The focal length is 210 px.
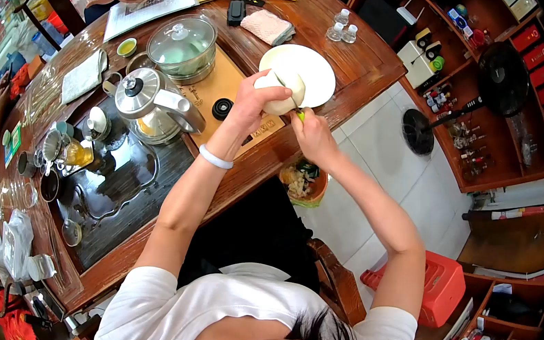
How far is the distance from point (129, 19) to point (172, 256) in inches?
26.56

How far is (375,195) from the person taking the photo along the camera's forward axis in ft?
0.98

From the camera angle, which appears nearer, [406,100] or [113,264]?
[113,264]

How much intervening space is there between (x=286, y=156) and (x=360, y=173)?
17.1cm

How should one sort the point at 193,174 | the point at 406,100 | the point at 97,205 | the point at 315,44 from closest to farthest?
the point at 193,174, the point at 97,205, the point at 315,44, the point at 406,100

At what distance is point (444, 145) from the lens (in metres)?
1.22

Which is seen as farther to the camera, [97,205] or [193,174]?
[97,205]

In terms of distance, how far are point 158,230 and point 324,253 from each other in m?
0.37

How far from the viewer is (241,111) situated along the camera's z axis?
0.30 metres

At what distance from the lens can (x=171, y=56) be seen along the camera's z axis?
41.6 cm

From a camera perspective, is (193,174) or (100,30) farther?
(100,30)

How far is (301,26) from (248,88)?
0.37m

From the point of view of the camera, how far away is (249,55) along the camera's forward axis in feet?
1.55

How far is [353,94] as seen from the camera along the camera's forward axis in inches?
19.22

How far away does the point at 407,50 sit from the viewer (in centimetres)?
110.2

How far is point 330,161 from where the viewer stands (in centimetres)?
32.6

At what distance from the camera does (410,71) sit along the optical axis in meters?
1.17

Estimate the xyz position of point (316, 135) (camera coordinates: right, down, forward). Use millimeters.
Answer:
(70, -53, 322)

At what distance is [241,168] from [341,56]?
0.41m

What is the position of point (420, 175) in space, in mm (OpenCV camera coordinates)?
(1064, 38, 1240)

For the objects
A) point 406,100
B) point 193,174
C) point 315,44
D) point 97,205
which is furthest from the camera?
point 406,100

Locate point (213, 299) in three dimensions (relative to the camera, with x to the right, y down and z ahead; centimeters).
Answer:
(-7.2, 16.5, 22.3)

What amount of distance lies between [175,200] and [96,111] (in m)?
0.33
